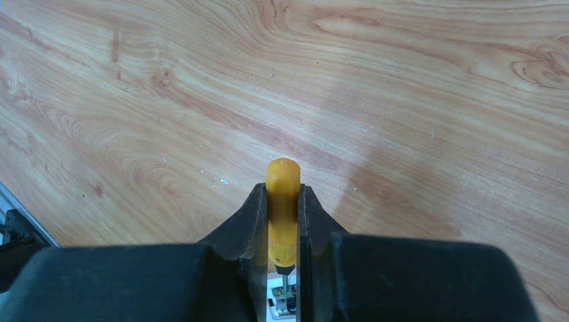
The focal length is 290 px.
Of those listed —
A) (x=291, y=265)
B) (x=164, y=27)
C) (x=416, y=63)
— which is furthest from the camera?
(x=164, y=27)

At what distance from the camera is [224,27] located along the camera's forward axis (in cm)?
24.8

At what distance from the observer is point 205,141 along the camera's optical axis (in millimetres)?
263

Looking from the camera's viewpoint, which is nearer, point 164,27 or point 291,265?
point 291,265

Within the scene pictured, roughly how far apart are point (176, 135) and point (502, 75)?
257 mm

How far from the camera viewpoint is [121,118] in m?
0.321

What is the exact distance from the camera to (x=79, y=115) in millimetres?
363

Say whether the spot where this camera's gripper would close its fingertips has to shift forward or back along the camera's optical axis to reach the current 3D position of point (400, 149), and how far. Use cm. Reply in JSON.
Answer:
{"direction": "forward", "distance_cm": 3.5}

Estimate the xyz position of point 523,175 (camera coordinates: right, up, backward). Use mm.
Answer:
(132, -9, -155)

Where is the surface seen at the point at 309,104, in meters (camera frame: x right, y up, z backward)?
(0.021, 0.041, -0.213)

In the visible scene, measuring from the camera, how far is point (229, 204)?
25.2cm

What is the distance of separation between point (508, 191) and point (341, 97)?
0.113 metres

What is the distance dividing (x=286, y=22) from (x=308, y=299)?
20.7 centimetres

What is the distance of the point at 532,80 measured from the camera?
0.498 feet

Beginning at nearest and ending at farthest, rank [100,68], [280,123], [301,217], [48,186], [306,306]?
1. [306,306]
2. [301,217]
3. [280,123]
4. [100,68]
5. [48,186]

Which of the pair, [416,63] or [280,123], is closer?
[416,63]

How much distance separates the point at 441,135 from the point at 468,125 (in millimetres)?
15

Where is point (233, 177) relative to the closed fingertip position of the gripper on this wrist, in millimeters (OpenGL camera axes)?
(-36, 2, -100)

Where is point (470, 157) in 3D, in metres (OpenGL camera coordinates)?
(0.110, 0.001, -0.167)

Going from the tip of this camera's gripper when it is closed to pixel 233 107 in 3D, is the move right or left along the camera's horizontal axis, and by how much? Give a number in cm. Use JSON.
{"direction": "left", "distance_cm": 3.5}

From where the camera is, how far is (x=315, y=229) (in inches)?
3.48

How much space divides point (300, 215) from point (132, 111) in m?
0.279

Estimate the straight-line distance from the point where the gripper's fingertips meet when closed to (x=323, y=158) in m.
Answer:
0.073

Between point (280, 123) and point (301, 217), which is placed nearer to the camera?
point (301, 217)

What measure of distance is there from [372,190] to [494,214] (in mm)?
69

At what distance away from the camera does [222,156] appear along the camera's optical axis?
25.4cm

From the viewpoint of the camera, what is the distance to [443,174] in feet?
0.569
